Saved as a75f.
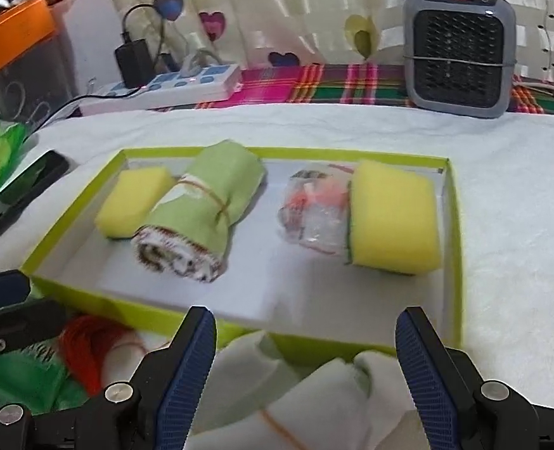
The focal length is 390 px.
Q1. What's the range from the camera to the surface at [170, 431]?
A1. Somewhere near 76 mm.

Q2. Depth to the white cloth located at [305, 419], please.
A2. Somewhere near 135 mm.

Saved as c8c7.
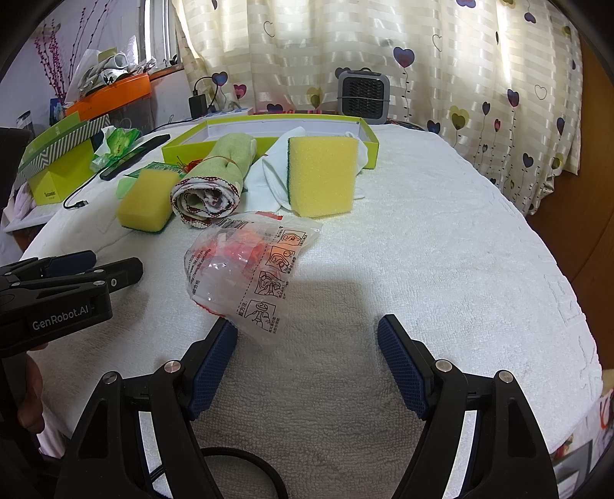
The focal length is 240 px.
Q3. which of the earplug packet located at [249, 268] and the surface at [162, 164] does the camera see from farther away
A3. The surface at [162, 164].

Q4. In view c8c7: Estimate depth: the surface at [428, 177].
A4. I'd estimate 255 mm.

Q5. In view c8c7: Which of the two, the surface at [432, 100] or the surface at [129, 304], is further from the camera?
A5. It would be the surface at [432, 100].

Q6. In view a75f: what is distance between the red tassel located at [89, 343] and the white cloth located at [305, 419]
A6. About 147 mm, straight-line.

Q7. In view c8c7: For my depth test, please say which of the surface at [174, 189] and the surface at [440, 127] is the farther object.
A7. That's the surface at [440, 127].

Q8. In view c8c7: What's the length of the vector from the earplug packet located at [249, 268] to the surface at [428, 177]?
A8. It's about 250 mm.

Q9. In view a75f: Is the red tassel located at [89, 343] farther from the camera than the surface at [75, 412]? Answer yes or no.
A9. Yes

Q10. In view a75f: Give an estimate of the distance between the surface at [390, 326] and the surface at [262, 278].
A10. Just about 82 mm.

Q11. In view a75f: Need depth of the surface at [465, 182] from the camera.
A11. Somewhere near 276 mm.

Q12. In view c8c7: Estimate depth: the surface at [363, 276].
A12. I'd estimate 143 mm.

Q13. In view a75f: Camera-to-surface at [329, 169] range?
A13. Estimated at 267 mm.

